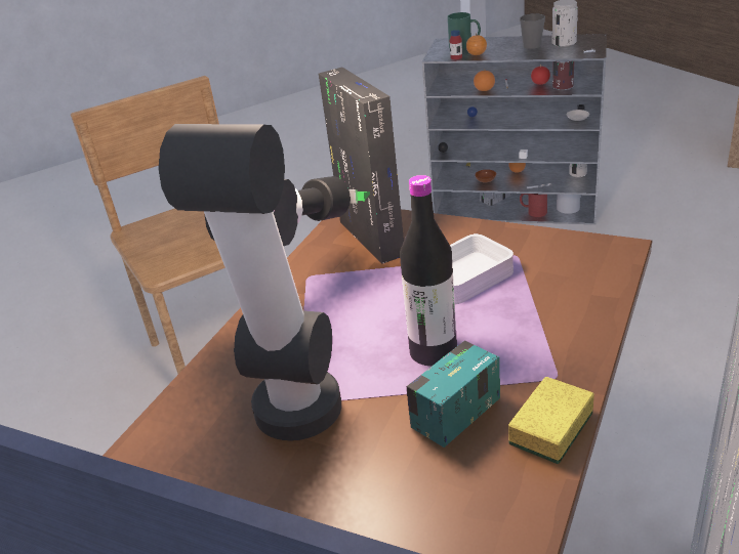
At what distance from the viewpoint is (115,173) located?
94.59 inches

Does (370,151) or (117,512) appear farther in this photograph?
(370,151)

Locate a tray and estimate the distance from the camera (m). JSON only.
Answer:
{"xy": [477, 260], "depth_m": 1.445}

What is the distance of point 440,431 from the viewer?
106.0 cm

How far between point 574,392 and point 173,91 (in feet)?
5.656

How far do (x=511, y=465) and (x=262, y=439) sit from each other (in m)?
0.352

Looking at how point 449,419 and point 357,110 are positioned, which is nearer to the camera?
point 449,419

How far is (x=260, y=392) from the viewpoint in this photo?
3.791 feet

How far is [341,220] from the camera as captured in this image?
161.3cm

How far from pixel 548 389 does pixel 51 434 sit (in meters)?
1.823

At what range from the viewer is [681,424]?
2.165 metres

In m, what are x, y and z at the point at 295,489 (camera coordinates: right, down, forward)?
(-0.098, 0.282, 1.041)

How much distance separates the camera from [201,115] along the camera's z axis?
246.2 cm

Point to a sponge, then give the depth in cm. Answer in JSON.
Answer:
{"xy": [551, 419], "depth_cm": 104.5}

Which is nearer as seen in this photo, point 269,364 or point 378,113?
point 269,364

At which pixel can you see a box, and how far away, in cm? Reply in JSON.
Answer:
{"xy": [453, 392], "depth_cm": 104.7}

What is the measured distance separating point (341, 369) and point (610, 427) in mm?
1218

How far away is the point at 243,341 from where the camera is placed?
106.2cm

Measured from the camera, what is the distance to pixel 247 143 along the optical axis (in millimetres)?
835

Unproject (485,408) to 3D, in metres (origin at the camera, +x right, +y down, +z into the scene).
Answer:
(0.165, 0.187, 1.118)
